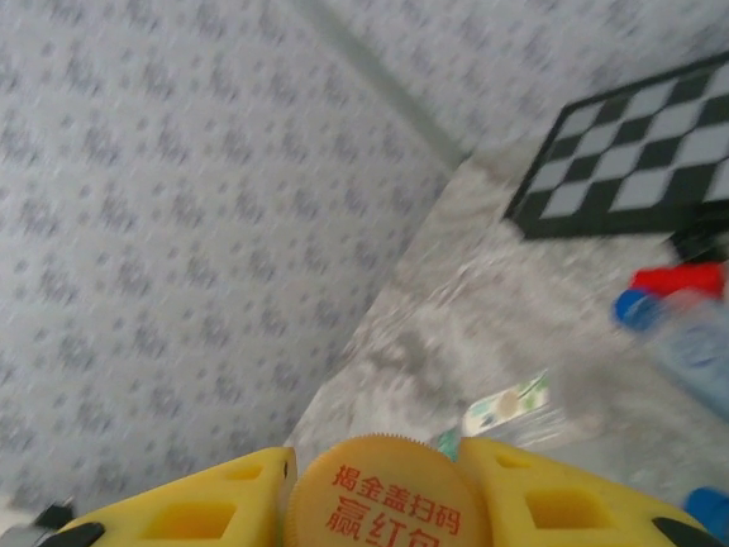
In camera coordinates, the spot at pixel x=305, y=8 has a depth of 29.1 inches.
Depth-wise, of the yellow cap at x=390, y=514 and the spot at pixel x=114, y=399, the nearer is the yellow cap at x=390, y=514.
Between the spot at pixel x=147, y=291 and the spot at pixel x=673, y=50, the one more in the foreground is the spot at pixel x=673, y=50.
